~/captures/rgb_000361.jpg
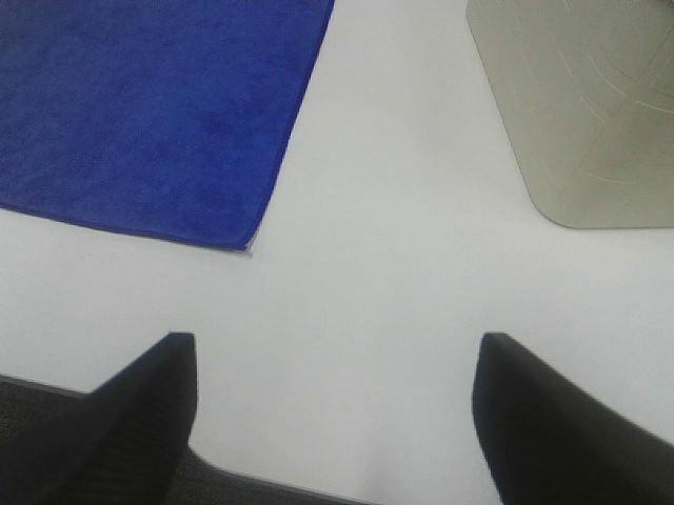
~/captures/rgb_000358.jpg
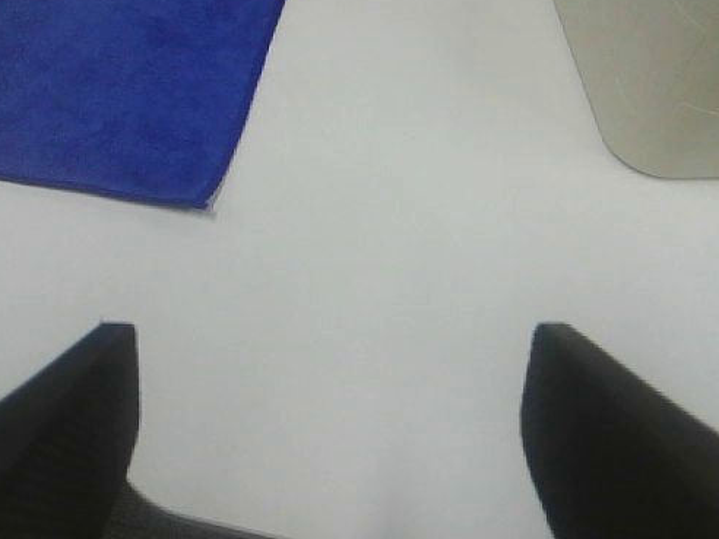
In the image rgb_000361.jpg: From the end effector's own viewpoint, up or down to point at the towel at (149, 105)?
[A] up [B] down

[A]

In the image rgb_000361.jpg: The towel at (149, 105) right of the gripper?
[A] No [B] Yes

[A]

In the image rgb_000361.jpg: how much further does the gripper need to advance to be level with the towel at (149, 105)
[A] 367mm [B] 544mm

[A]

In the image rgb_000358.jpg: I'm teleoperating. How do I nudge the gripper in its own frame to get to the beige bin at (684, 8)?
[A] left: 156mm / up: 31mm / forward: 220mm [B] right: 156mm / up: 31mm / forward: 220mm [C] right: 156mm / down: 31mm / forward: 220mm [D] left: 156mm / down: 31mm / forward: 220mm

[B]

